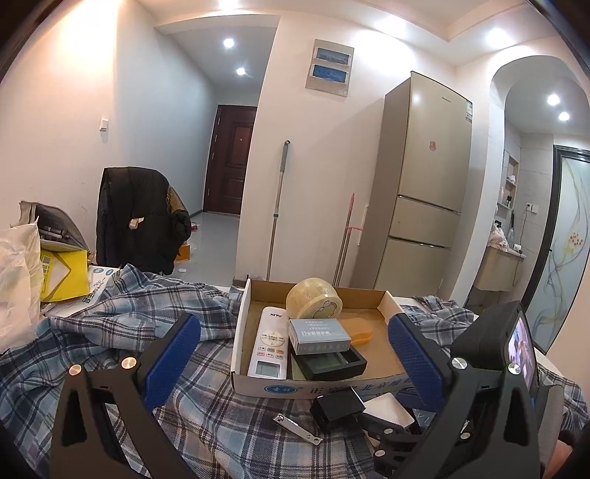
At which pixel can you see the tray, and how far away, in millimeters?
[238, 332], 230 millimeters

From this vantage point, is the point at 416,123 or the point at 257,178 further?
the point at 257,178

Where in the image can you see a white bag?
(15, 287)

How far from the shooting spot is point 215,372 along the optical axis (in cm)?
21.4

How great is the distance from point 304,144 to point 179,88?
2.119 metres

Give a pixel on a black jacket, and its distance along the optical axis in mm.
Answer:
[140,217], 1102 mm

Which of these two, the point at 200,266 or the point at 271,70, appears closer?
the point at 271,70

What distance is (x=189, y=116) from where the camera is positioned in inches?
105.08

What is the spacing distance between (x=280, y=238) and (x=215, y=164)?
304.7cm

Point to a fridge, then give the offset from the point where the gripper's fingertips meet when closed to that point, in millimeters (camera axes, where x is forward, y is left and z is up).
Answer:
(424, 184), offset (1013, -767, 413)

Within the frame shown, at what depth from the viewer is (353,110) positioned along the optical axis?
1.439 m

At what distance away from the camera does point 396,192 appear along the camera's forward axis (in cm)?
118.7

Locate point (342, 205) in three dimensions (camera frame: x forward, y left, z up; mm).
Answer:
(1660, -355, 327)

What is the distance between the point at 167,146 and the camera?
2326 millimetres

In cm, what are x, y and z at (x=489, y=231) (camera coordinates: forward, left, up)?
(131.3, -155.5, 14.1)

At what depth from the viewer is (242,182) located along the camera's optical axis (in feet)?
13.259

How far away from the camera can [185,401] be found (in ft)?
0.494

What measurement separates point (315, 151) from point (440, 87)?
3.382 ft

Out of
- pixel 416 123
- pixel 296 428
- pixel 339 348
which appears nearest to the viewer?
pixel 296 428

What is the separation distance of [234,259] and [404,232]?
1715 millimetres

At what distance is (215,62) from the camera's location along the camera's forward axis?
87.11 inches
